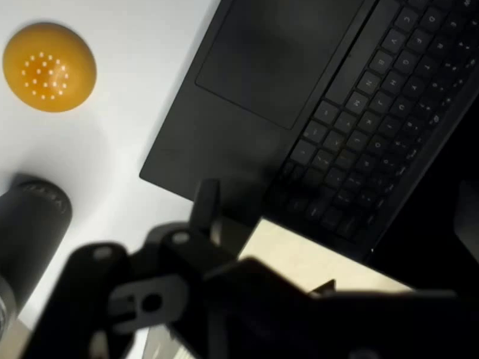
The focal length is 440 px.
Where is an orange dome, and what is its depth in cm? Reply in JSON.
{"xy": [49, 67], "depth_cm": 33.5}
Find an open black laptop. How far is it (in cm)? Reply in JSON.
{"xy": [287, 49], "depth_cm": 34.8}
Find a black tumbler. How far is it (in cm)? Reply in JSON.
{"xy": [7, 234], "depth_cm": 29.8}
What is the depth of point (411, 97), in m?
0.364
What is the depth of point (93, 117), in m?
0.366
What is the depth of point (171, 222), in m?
0.395
